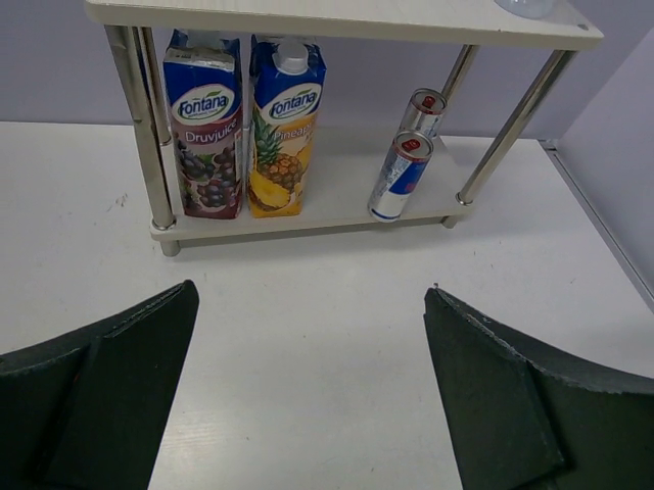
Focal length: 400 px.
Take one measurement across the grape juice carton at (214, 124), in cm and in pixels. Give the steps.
Actual span ≈ 7.0 cm
Edge pixels: (170, 124), (241, 124)
Span in the image = 241 - 170 = 71 px
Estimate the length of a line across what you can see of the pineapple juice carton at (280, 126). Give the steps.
Actual span ≈ 6.8 cm
Edge pixels: (251, 126), (314, 128)
Span in the image = sqrt((314 - 251)^2 + (128 - 126)^2) = 63 px
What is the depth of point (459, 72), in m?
0.610
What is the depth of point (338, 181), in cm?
61.6
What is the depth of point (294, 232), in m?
0.624
